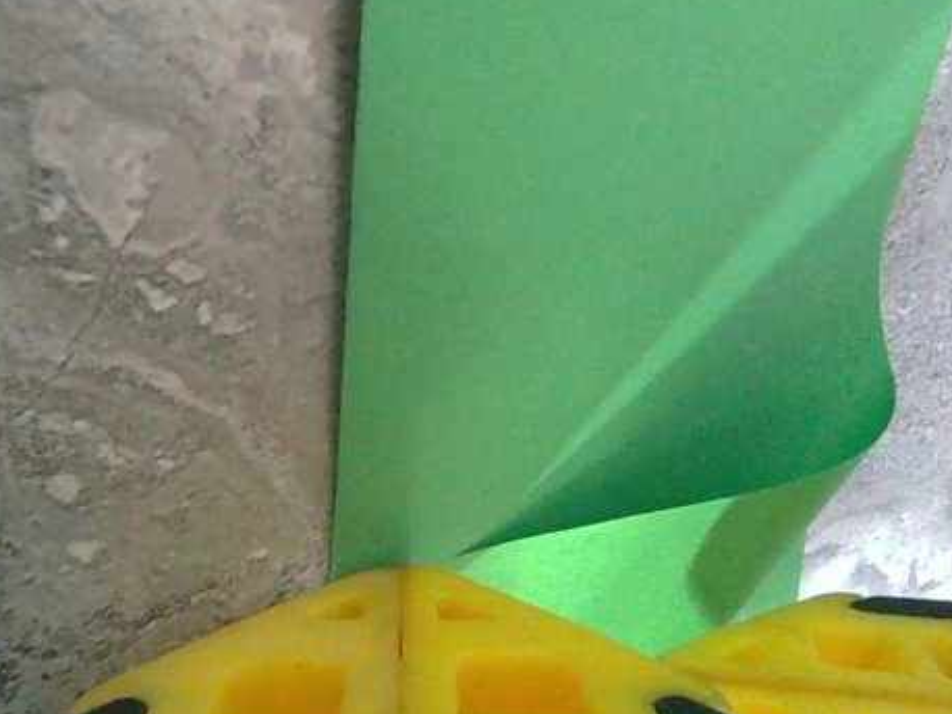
| fingers-to-paper seen at 623,144 vertical offset, tool frame | 5 cm up |
| side shift to align with the paper seen at 623,144 | 2 cm to the right |
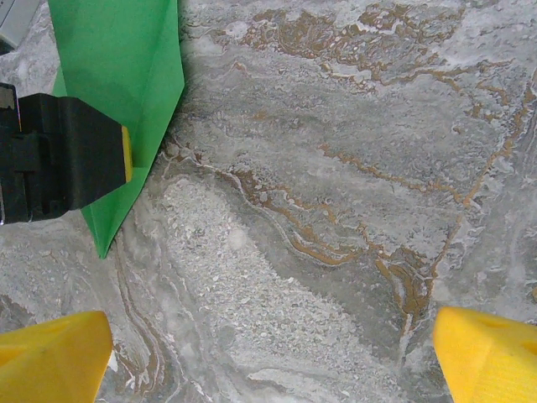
| fingers-to-paper plane seen at 126,50 vertical offset, tool frame | 7 cm up |
| side shift to align with the paper plane seen at 126,50 | 10 cm to the left |
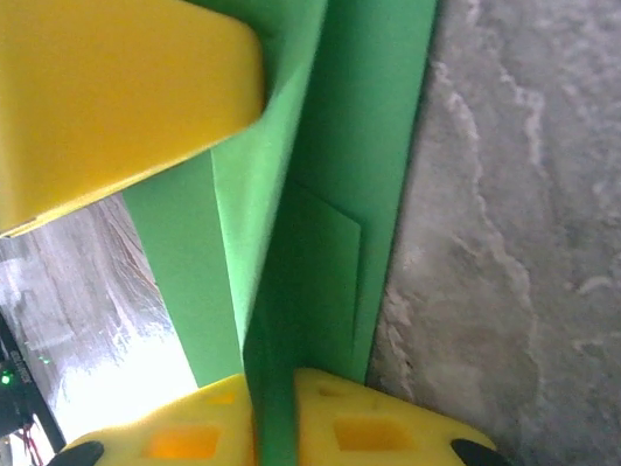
| fingers-to-paper seen at 360,173 vertical offset, tool frame | 5 cm up |
